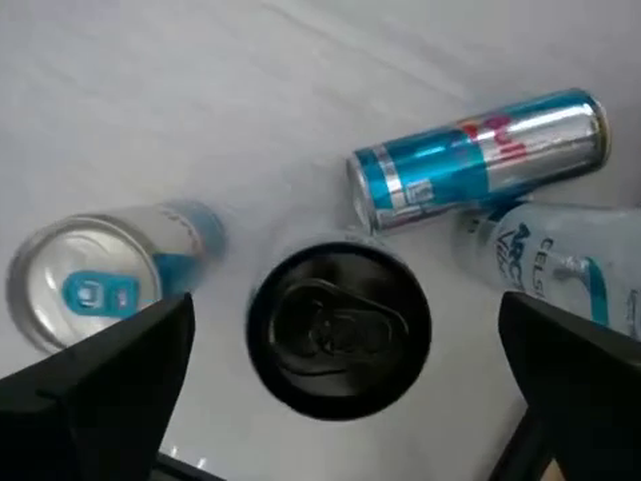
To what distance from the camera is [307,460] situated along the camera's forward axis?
0.998 ft

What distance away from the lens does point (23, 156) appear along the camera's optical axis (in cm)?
26.9

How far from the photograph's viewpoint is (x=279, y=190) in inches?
10.99

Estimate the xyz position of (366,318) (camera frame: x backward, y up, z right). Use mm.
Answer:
(-129, -23, 14)

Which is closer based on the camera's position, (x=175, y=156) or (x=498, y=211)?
(x=498, y=211)

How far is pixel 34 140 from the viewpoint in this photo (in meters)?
0.268

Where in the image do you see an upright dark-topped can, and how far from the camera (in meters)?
[342,325], 0.129 meters

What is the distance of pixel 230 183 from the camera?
10.92 inches

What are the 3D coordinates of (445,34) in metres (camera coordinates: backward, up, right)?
(-0.271, 0.129, 0.078)

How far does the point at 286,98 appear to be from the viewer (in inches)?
10.71

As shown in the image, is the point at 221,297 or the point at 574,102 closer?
the point at 574,102

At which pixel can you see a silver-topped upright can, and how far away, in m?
[86,289], 0.147 m

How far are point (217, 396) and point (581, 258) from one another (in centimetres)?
23.7

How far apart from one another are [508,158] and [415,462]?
0.719 ft

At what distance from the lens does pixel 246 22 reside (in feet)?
0.869

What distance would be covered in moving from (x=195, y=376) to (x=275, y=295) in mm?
195

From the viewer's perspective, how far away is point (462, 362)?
300mm

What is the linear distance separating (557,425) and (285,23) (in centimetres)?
25.6
